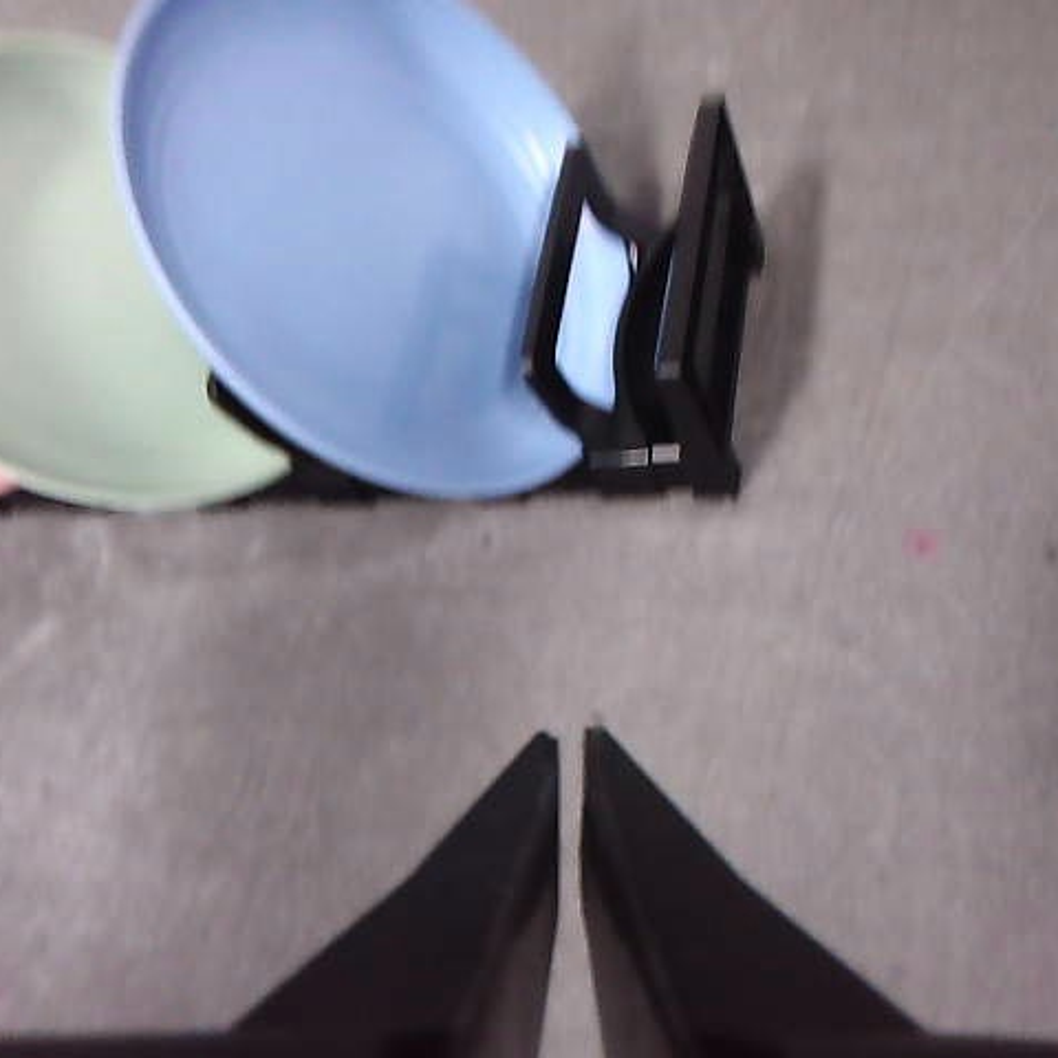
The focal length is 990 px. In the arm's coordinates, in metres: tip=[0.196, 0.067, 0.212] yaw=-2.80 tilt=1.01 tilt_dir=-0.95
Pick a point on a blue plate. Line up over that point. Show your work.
Blue plate: pixel (340, 245)
Where the gripper would land: (850, 994)
Offset right in the picture: about -0.118 m
Offset up in the picture: about 0.224 m
Picture right, in the arm's axes = (cos(yaw), sin(yaw)) = (cos(-2.80), sin(-2.80)) = (-0.942, -0.335)
Picture up, in the arm's axes = (-sin(yaw), cos(yaw)) = (0.335, -0.942)
Move = offset right * picture right + offset up * picture up = -0.118 * (-0.942, -0.335) + 0.224 * (0.335, -0.942) = (0.186, -0.171) m
New position = tip + move = (0.196, 0.067) + (0.186, -0.171) = (0.382, -0.104) m
Distance to move = sqrt(0.186^2 + (-0.171)^2) = 0.253 m
Already lined up (within 0.02 m)? 0.253 >= 0.02, so no
